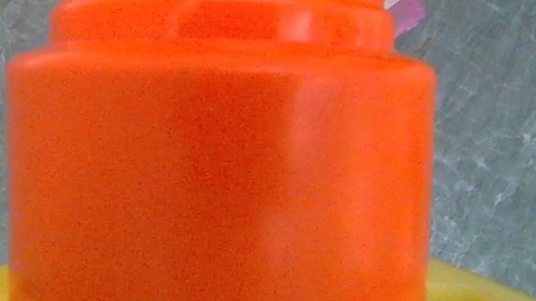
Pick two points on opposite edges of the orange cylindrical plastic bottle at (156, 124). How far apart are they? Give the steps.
Real span: about 5.2 cm
Edges: (8, 124), (432, 124)
Span in pixels = 432 - 8 = 424 px
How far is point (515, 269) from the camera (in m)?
0.259
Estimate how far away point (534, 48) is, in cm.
29.9
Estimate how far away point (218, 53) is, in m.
0.048
